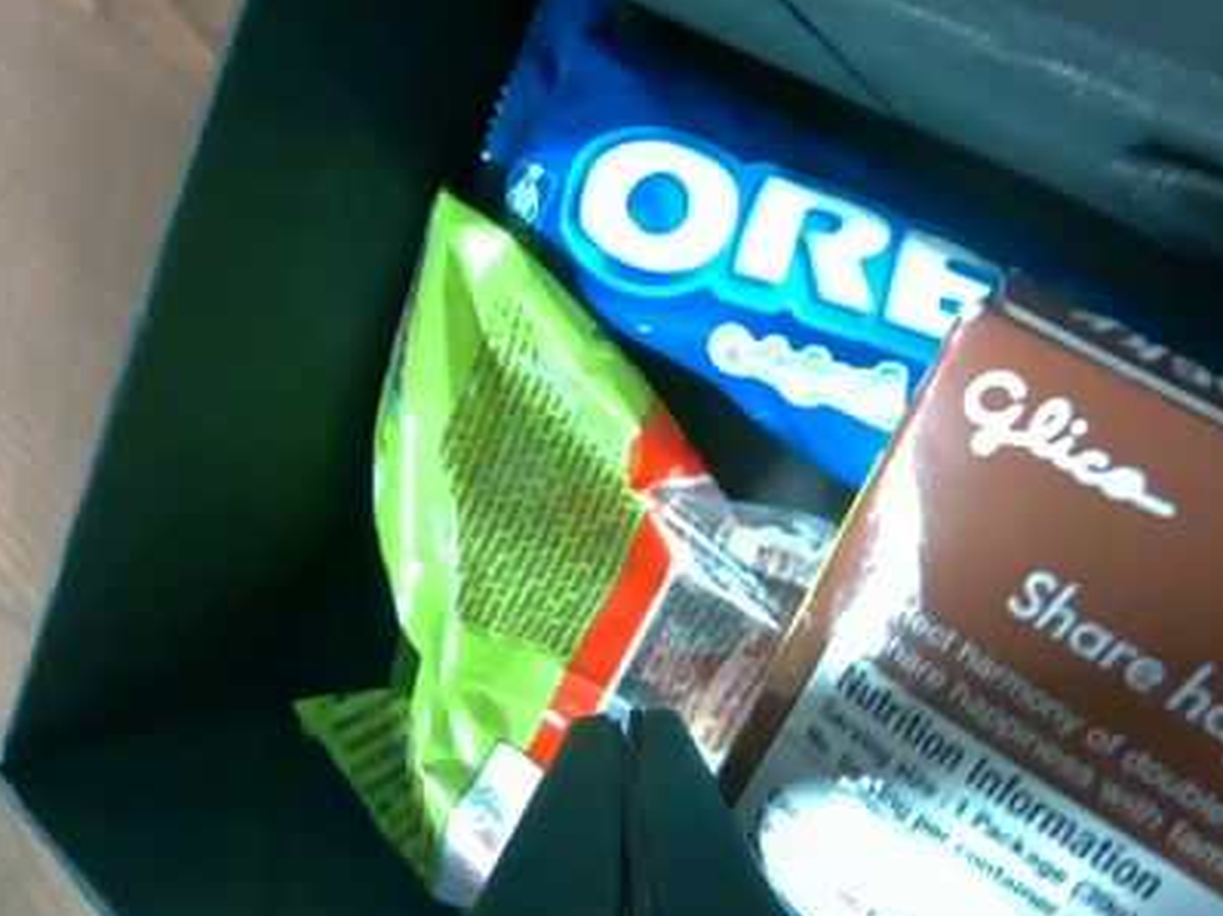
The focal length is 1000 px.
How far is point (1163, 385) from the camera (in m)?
0.07
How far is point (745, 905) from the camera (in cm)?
6.3
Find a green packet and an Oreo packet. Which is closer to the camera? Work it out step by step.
Green packet: at (597, 585), depth ≈ 17.1 cm
Oreo packet: at (754, 262), depth ≈ 14.8 cm
Comparison: 14.8 < 17.1
Closer: Oreo packet
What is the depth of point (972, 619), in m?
0.08
